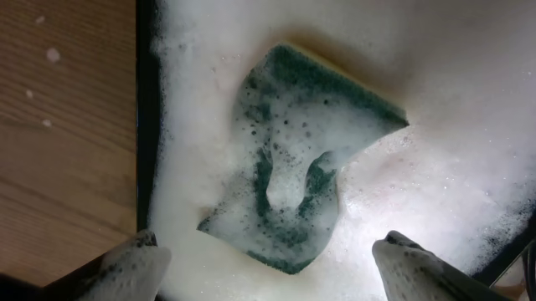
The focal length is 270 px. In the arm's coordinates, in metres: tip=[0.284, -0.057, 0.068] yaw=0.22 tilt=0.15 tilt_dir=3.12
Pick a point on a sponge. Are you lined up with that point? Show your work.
Sponge: pixel (310, 159)
Going straight down, the gripper lands at: (282, 177)
Gap right in the picture ~ 0.014 m
Gap up in the picture ~ 0.011 m
Picture right, in the arm's axes = (cos(yaw), sin(yaw)) = (cos(0.22), sin(0.22)) = (0.976, 0.218)
Picture up, in the arm's axes = (-sin(yaw), cos(yaw)) = (-0.218, 0.976)
Move = gap right * picture right + gap up * picture up = 0.014 * (0.976, 0.218) + 0.011 * (-0.218, 0.976) = (0.011, 0.014) m
Target = tip + move = (0.284, -0.057) + (0.011, 0.014) = (0.295, -0.043) m
Distance to move = sqrt(0.011**2 + 0.014**2) = 0.018 m
Lined up (within 0.02 m)? 0.018 < 0.02, so yes
